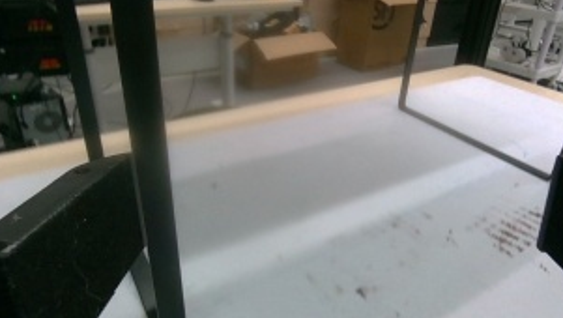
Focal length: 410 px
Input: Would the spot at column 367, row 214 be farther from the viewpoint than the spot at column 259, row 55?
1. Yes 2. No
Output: 2
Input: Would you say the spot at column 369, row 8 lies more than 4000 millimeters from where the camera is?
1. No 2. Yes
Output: 1
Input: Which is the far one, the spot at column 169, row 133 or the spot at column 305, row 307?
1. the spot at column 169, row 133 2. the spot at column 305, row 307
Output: 1
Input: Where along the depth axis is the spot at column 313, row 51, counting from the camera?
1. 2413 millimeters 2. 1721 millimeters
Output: 1
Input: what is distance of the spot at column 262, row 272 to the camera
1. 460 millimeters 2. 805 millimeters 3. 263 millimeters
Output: 3
